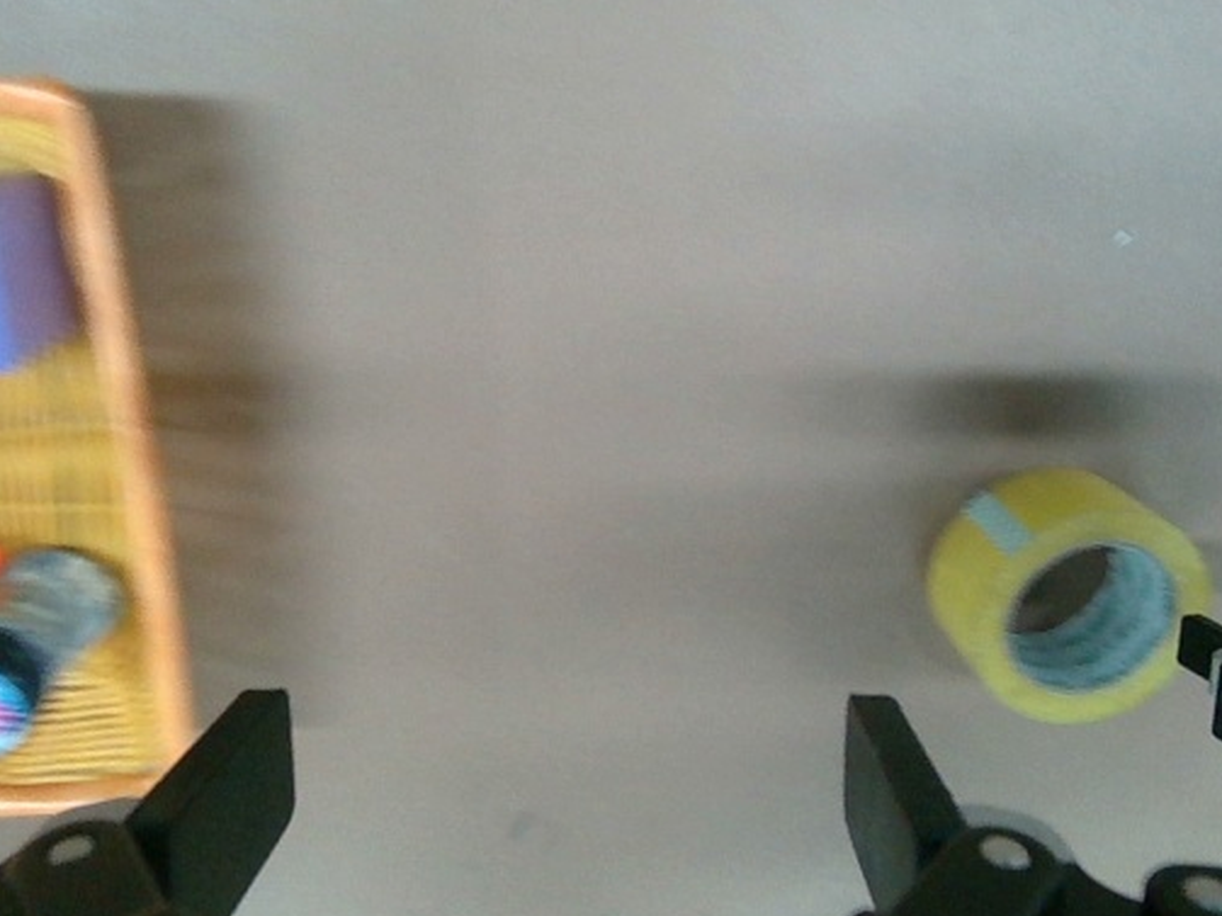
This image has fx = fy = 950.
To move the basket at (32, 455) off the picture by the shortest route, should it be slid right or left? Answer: left
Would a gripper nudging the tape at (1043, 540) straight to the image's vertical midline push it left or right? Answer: left
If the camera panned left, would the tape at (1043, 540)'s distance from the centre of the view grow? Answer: yes
